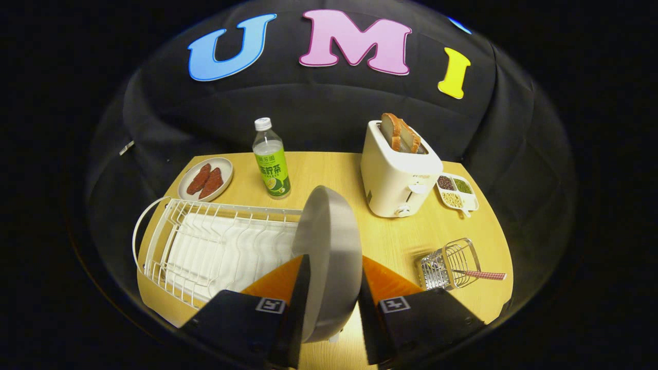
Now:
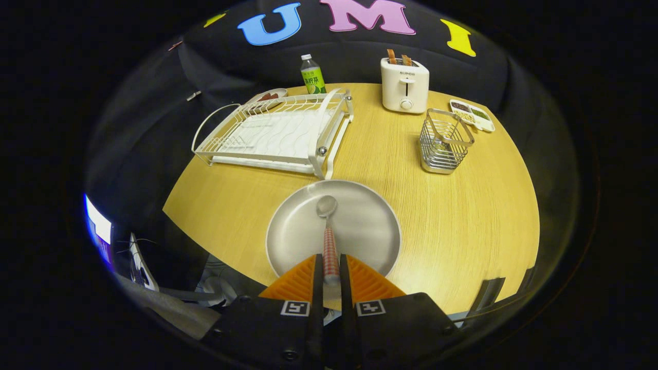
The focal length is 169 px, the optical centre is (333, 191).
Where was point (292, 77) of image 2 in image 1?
[237, 133]
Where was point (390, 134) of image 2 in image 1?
[386, 260]
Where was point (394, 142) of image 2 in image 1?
[392, 271]
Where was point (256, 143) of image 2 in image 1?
[213, 274]
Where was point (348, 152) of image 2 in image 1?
hidden
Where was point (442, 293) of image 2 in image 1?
out of view
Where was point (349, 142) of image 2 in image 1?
hidden
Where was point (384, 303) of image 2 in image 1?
on the gripper
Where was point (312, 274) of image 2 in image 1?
on the gripper
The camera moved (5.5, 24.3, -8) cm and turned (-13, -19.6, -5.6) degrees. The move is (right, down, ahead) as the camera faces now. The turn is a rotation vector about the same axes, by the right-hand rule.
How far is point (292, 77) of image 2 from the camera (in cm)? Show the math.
Same point in image 1: (237, 133)
Lens distortion: too large to triangulate
Estimated depth ≈ 58.2 cm
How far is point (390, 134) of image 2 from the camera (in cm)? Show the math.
Same point in image 1: (386, 260)
Lens distortion: too large to triangulate
Estimated depth ≈ 33.9 cm
